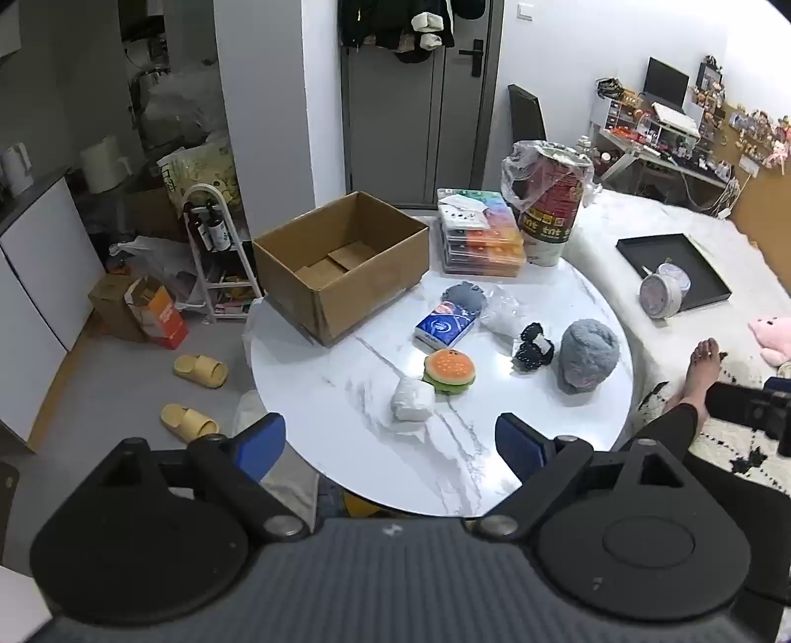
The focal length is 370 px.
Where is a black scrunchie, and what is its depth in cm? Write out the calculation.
Pixel: (532, 347)
Opposite edges: (521, 332), (542, 366)
Size in pixels = √((542 - 521)² + (366 - 332)²) = 40 px
Physical size ≈ 5.2 cm
Depth = focal length · physical size / size in pixels = 370 · 5.2 / 40 = 48.1 cm
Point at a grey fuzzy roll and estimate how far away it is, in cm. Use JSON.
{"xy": [589, 353], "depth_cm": 40.0}
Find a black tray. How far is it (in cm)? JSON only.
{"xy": [699, 268], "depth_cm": 105.6}
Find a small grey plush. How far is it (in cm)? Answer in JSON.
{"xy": [463, 296], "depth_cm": 53.0}
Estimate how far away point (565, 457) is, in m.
0.081
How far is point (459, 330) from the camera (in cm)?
47.7
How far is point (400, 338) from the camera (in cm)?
49.4
